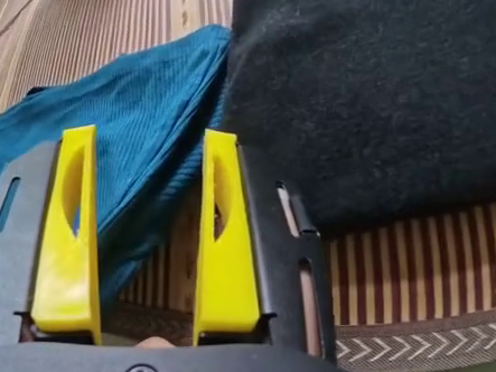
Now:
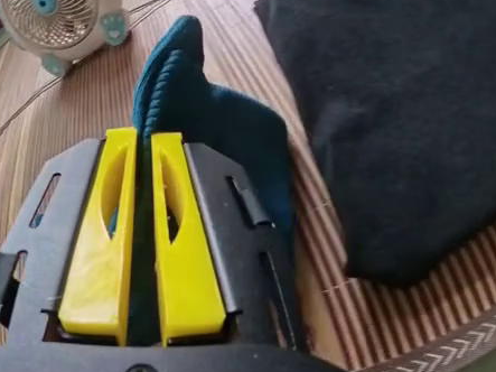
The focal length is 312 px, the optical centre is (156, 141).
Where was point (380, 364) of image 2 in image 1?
hidden
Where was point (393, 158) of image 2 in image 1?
[315, 89]
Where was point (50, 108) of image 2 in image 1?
[50, 1]
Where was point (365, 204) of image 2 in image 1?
[258, 135]
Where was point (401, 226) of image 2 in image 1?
[291, 175]
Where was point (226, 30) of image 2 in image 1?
out of view
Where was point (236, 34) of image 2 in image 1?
out of view
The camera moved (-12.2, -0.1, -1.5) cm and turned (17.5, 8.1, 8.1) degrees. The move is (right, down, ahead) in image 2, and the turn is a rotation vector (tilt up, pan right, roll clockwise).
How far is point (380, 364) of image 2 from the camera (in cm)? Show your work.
In image 1: hidden, so can't triangulate
Depth by eye ≈ 17.4 cm
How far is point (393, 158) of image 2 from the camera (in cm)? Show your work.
In image 1: (315, 89)
Lens distortion: too large to triangulate
Depth by eye ≈ 21.3 cm
